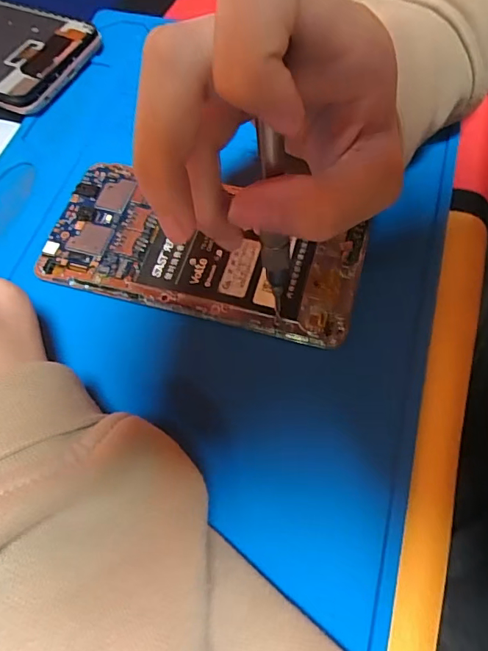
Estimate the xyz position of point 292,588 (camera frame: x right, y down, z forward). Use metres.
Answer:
(0.016, 0.088, 0.160)

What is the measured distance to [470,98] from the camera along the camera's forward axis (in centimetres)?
21.5

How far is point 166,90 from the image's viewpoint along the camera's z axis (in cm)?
10.9

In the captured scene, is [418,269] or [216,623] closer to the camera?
[216,623]

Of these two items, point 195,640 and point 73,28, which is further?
point 73,28

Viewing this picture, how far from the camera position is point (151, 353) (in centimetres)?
20.0

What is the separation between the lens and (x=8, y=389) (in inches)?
5.52

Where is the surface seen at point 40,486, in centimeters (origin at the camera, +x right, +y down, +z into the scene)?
(-5.2, 4.1, 12.2)

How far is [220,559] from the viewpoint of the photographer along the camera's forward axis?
15.6 cm

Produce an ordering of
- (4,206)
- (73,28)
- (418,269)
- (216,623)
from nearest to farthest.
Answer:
1. (216,623)
2. (418,269)
3. (4,206)
4. (73,28)

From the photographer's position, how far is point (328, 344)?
195 millimetres

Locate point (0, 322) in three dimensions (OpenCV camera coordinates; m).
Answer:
(-0.082, -0.001, 0.160)

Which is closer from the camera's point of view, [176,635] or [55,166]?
[176,635]

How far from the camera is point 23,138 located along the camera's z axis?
0.26 metres

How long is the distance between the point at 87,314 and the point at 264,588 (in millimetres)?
131

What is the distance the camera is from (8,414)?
0.13 metres

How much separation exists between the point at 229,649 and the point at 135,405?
0.09 meters

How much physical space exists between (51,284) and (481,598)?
15.61 inches

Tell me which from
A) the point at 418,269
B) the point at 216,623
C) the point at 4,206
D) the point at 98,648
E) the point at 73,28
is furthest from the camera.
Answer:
the point at 73,28

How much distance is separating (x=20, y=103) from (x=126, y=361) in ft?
0.53

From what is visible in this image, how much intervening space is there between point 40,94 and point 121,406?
183 millimetres

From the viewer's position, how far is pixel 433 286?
8.30 inches

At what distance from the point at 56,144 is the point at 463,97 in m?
0.20
